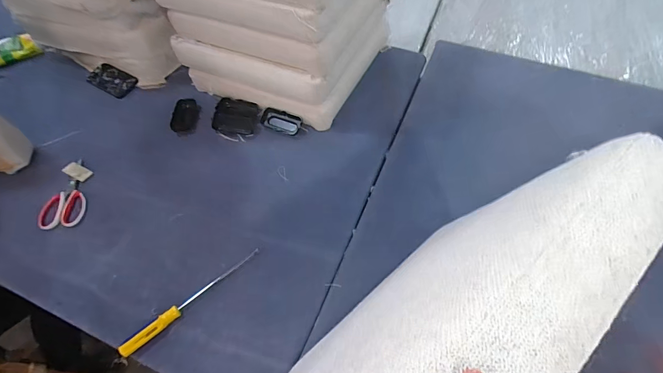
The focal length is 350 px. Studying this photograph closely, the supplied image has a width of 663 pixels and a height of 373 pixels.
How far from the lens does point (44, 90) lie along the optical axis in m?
1.159

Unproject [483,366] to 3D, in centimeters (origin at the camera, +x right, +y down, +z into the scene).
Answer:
(9.4, 11.2, 21.5)

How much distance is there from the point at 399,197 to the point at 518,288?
0.561 m

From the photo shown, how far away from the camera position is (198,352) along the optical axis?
66.5cm

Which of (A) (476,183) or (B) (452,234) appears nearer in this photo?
(B) (452,234)

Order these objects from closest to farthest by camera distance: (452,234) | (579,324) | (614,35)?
1. (579,324)
2. (452,234)
3. (614,35)

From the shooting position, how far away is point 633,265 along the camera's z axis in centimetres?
25.7

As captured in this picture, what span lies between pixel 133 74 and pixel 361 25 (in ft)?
2.398

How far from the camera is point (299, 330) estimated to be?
0.669m

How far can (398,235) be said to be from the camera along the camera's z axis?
766 mm

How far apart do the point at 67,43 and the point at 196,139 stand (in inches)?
23.12

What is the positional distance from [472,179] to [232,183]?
0.567 meters

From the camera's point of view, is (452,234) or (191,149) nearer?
(452,234)

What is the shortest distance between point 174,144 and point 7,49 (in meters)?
0.841

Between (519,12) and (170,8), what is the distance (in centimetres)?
135.5

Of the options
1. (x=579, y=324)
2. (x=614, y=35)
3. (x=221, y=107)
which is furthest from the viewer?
(x=614, y=35)

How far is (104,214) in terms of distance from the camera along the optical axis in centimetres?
84.3

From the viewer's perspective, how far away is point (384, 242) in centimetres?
76.2

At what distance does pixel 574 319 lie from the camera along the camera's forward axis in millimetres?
233

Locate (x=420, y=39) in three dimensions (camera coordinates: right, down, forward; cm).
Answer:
(34.5, -56.7, 133.9)

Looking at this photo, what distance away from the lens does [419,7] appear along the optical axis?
4.898 ft

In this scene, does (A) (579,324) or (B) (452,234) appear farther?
(B) (452,234)

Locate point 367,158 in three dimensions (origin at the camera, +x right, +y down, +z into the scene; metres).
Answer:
(0.091, -0.071, 0.876)
